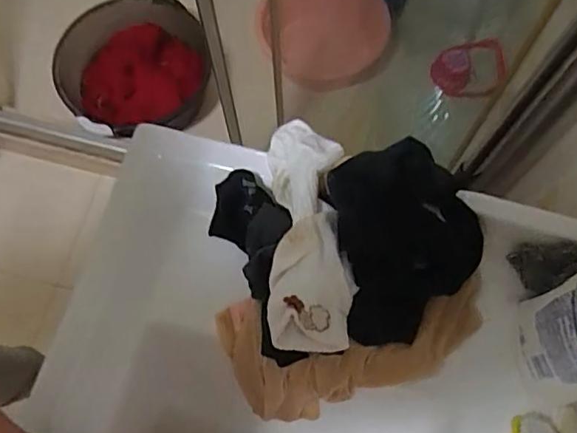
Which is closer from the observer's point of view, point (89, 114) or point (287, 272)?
point (287, 272)

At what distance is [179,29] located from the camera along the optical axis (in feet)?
4.796

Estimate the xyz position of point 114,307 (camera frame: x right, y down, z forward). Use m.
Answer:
(-0.163, 0.085, 0.517)

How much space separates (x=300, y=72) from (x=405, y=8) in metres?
0.304

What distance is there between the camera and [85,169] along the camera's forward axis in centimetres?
142.4

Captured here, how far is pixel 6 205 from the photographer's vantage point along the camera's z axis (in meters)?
1.472

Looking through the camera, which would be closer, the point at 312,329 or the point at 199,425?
the point at 312,329

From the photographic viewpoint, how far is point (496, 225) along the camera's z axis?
472mm

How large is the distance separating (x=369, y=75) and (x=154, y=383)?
1.076m

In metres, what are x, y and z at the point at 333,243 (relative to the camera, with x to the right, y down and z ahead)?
(0.035, 0.021, 0.429)

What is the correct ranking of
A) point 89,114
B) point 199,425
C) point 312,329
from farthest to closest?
point 89,114, point 199,425, point 312,329

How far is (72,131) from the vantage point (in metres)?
1.331

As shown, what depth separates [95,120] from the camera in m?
1.349

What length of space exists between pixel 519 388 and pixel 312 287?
0.668ft

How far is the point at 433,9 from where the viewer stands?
1338 mm

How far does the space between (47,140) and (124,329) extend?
102.6 centimetres

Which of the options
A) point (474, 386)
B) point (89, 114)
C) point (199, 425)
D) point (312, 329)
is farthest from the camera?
point (89, 114)

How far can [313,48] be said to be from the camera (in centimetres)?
144.0

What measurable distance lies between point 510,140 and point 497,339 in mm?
397

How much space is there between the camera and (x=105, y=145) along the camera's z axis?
1326 mm

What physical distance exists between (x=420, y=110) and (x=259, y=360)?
0.673m

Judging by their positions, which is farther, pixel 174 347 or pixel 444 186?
pixel 174 347

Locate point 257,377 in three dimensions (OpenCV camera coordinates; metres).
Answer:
(-0.027, 0.141, 0.476)
